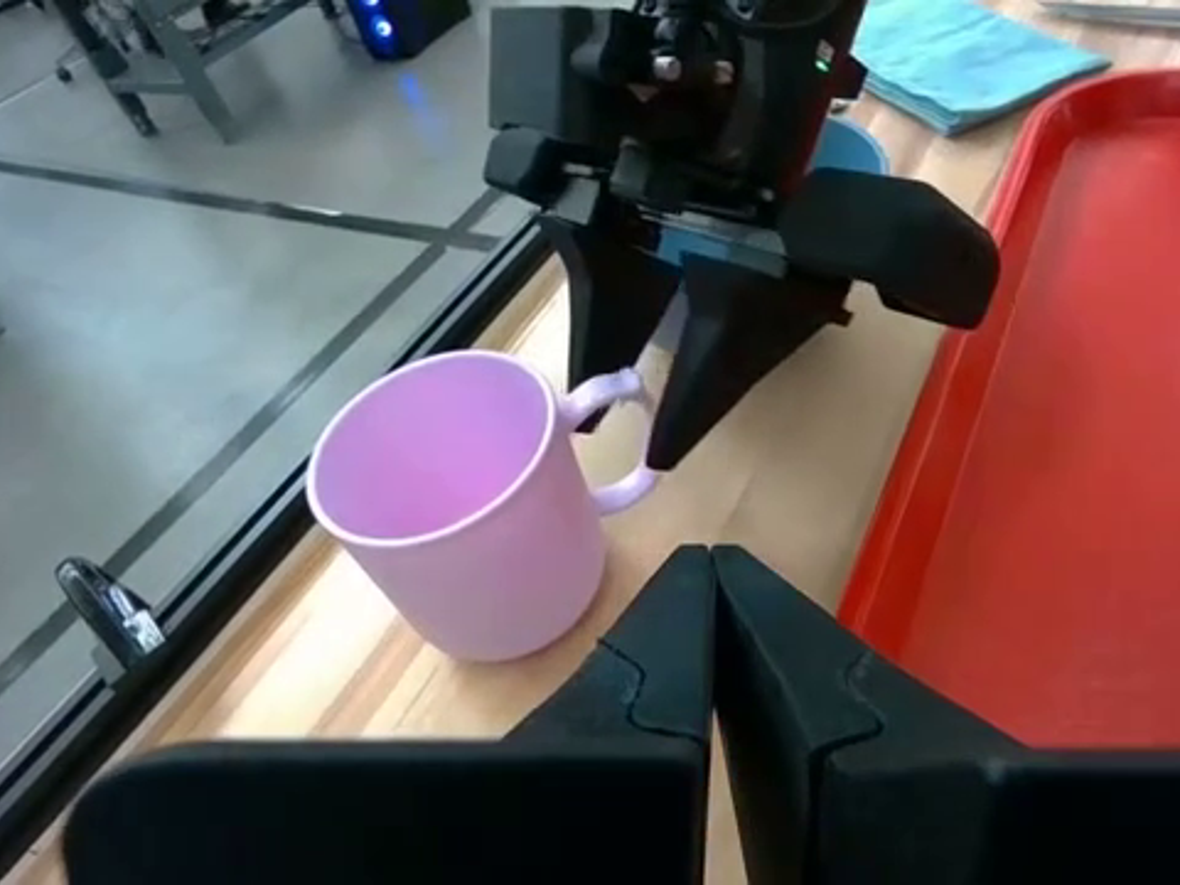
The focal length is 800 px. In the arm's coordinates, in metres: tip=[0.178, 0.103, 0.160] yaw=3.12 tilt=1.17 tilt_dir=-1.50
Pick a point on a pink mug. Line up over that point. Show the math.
Pink mug: pixel (438, 478)
Where the gripper would land: below the picture
Offset right in the picture ~ -0.121 m
Offset up in the picture ~ 0.156 m
Picture right, in the arm's axes = (cos(yaw), sin(yaw)) = (cos(3.12), sin(3.12)) = (-1.000, 0.022)
Picture up, in the arm's axes = (-sin(yaw), cos(yaw)) = (-0.022, -1.000)
Move = offset right * picture right + offset up * picture up = -0.121 * (-1.000, 0.022) + 0.156 * (-0.022, -1.000) = (0.118, -0.159) m
Target = tip + move = (0.178, 0.103) + (0.118, -0.159) = (0.296, -0.056) m
Distance to move = sqrt(0.118**2 + (-0.159)**2) = 0.198 m
Already lined up (within 0.02 m)? 0.198 >= 0.02, so no
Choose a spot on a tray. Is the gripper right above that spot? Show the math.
Tray: pixel (1139, 576)
Where the gripper would land: below the picture
Offset right in the picture ~ 0.128 m
Offset up in the picture ~ 0.103 m
Picture right, in the arm's axes = (cos(yaw), sin(yaw)) = (cos(3.12), sin(3.12)) = (-1.000, 0.022)
Picture up, in the arm's axes = (-sin(yaw), cos(yaw)) = (-0.022, -1.000)
Move = offset right * picture right + offset up * picture up = 0.128 * (-1.000, 0.022) + 0.103 * (-0.022, -1.000) = (-0.130, -0.100) m
Target = tip + move = (0.178, 0.103) + (-0.130, -0.100) = (0.048, 0.003) m
Distance to move = sqrt((-0.130)**2 + (-0.100)**2) = 0.164 m
Lined up (within 0.02 m)? 0.164 >= 0.02, so no
